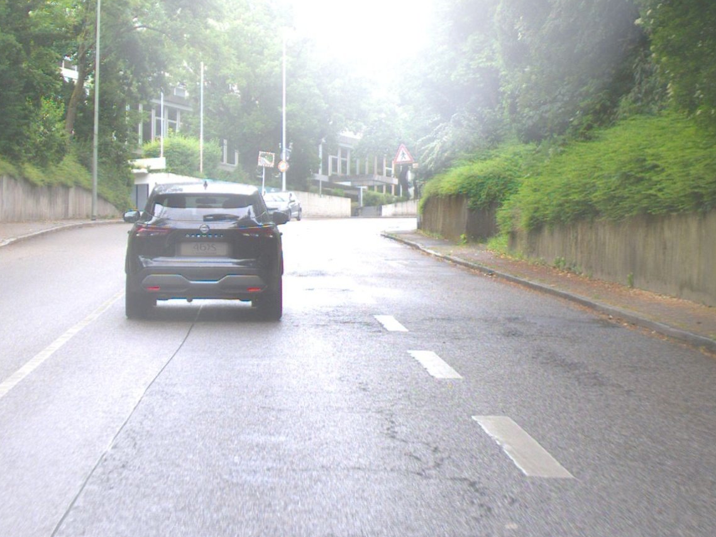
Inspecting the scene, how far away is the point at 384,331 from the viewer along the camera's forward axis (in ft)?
74.4

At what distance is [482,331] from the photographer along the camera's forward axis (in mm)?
23000

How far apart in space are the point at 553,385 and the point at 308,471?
5.66 meters

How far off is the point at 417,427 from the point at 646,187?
19698 mm

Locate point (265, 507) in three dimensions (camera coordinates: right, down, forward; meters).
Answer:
(-0.44, 1.13, 10.32)

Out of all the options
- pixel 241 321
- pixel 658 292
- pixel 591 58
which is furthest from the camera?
pixel 591 58

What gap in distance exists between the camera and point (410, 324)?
23809mm

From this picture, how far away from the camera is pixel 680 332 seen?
78.5 ft

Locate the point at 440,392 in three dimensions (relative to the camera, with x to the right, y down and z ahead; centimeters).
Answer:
(61, 92, 1604)

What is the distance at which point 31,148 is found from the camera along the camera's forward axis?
7587cm

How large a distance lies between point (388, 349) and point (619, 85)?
22.2 m

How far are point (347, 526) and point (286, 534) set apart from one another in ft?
1.02

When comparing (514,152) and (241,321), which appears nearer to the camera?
(241,321)

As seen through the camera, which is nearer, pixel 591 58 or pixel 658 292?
pixel 658 292

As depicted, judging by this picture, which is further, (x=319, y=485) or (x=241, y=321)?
(x=241, y=321)

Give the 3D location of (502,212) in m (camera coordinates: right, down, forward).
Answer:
(4.07, -1.58, 60.93)

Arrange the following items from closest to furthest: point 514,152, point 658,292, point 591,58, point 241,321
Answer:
point 241,321 → point 658,292 → point 591,58 → point 514,152

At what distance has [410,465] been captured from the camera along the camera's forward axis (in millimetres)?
11830

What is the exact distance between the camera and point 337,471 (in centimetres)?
1159

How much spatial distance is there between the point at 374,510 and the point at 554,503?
956 millimetres

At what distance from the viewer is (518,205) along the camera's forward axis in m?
50.0

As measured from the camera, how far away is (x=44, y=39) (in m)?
70.6

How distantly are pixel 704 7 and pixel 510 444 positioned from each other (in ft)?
46.3
